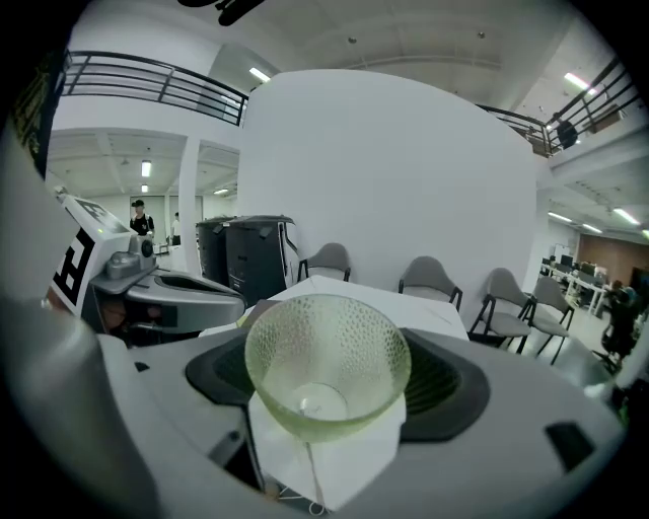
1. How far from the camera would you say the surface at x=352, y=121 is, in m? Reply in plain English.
The surface at x=352, y=121 has a depth from the camera of 1.312 m.
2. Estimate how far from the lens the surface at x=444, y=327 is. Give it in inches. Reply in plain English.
The surface at x=444, y=327 has a depth from the camera of 16.0 in.
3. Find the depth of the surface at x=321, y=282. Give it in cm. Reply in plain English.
The estimated depth of the surface at x=321, y=282 from the camera is 75.9 cm.
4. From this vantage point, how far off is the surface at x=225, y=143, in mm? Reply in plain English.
The surface at x=225, y=143 has a depth from the camera of 1989 mm.
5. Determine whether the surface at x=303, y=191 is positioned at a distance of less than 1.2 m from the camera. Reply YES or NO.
NO
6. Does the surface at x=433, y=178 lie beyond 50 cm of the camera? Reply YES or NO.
YES
